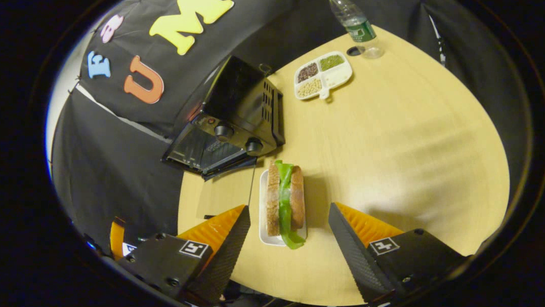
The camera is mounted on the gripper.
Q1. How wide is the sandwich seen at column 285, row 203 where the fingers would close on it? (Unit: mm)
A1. 42 millimeters

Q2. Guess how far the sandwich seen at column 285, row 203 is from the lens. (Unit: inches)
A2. Approximately 6.5 inches.

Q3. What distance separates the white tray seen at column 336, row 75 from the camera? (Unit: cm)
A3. 34.0 centimeters from the camera.

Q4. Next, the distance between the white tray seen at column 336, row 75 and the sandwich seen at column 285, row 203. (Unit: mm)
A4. I get 331 millimeters.

